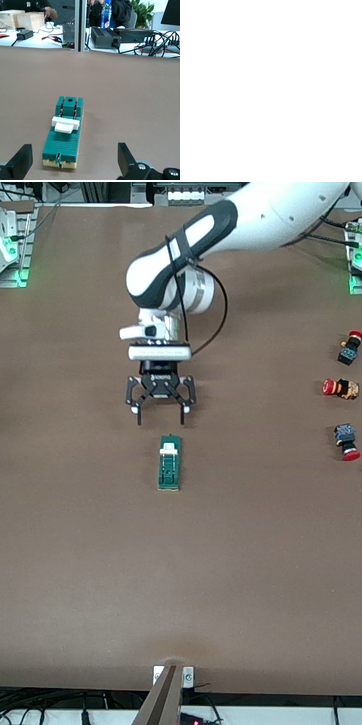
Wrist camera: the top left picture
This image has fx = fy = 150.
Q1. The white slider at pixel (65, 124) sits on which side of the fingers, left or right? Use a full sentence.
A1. To reach the white slider at pixel (65, 124), the hand has to go left.

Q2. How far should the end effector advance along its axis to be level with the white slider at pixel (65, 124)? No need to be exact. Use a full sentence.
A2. For the fingertips to be even with the white slider at pixel (65, 124), the arm must advance 0.03 metres.

